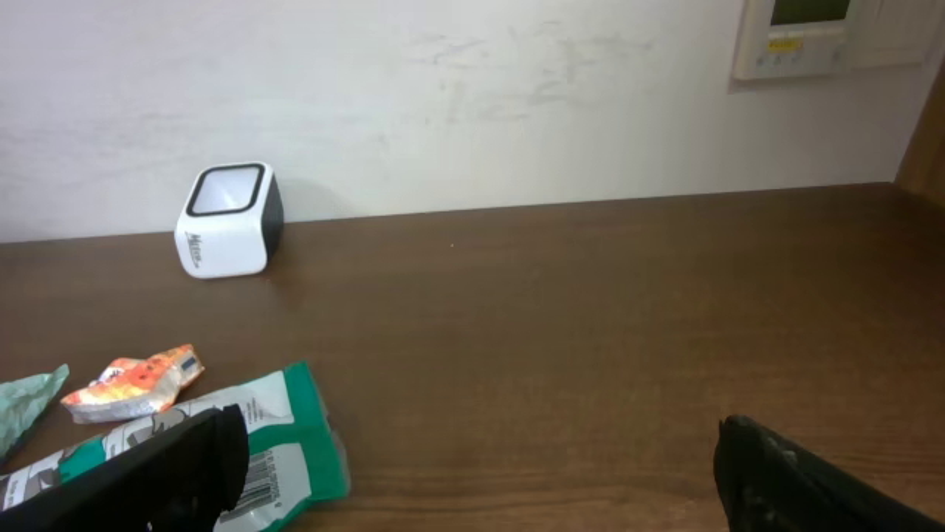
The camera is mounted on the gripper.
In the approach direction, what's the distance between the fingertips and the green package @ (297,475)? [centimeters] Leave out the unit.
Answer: 12.5
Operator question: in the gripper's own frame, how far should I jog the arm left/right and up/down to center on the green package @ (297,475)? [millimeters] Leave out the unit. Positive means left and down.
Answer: 98, 152
